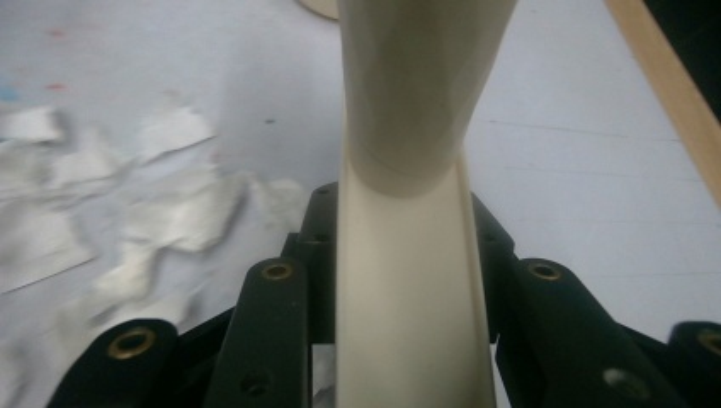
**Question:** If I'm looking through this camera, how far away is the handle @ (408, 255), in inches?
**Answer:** 3.1 in.

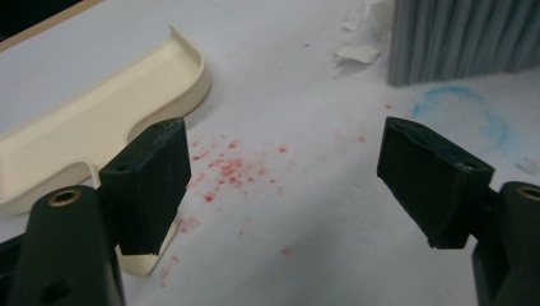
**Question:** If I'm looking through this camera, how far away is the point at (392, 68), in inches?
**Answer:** 6.5 in.

